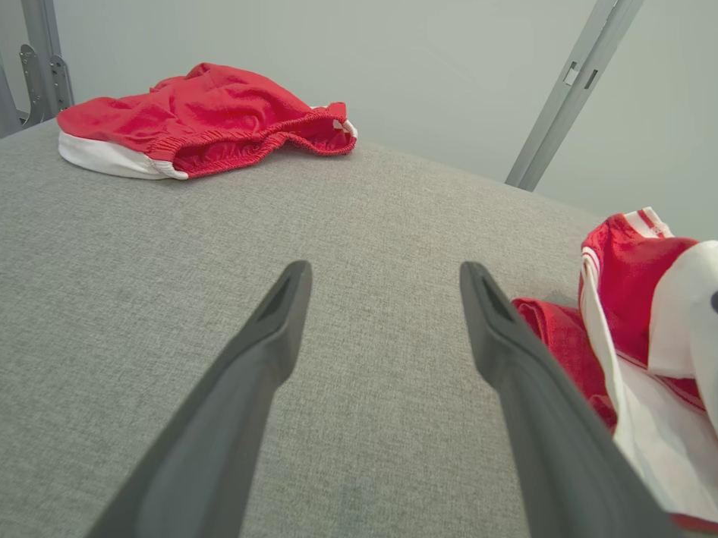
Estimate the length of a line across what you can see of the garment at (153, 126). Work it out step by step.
Real size ≈ 20.3 cm
Edges: (58, 142), (304, 103)
Size in pixels = √((304 − 58)² + (142 − 103)²) = 249 px
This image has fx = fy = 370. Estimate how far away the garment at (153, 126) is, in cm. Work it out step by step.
Distance from the camera = focal length × real size ÷ size in pixels = 370 × 20.3 ÷ 249 = 30.2 cm
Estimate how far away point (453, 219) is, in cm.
33.1
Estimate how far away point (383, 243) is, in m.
0.278
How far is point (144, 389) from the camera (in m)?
0.162
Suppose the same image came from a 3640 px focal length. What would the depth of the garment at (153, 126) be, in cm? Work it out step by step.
Distance from the camera = focal length × real size ÷ size in pixels = 3640 × 20.3 ÷ 249 = 296.8 cm
